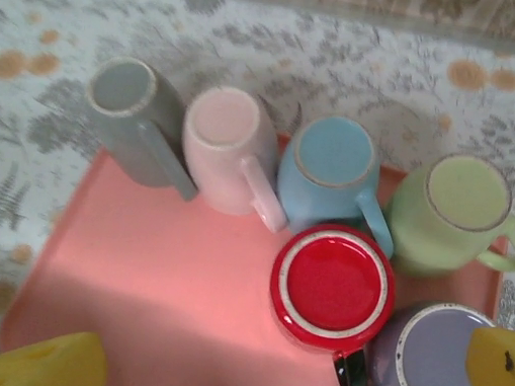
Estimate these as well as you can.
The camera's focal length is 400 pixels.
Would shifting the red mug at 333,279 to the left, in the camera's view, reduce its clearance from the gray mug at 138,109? Yes
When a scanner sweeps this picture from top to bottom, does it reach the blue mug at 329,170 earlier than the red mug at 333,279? Yes
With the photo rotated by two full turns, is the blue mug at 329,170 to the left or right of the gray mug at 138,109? Right
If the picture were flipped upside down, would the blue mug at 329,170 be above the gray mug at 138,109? Yes
